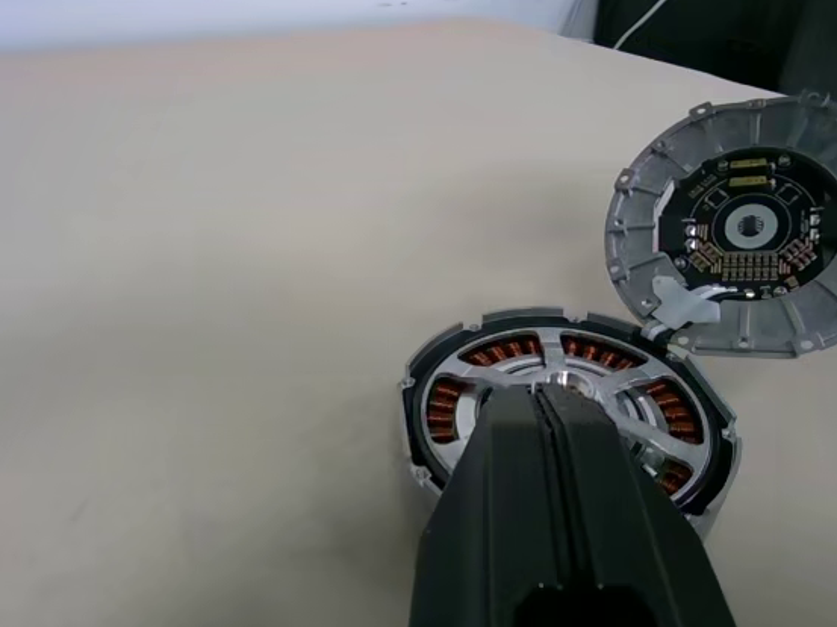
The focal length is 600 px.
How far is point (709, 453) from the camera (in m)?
0.141
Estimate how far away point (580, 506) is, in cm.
6.5
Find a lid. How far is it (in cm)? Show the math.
Pixel: (765, 229)
Endpoints: (765, 100), (765, 355)
Size in the image = 355 - 100 = 255 px
Real size ≈ 7.1 cm
Distance from the camera = focal length × real size / size in the image = 600 × 7.1 / 255 = 16.7 cm
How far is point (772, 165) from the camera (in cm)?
16.7
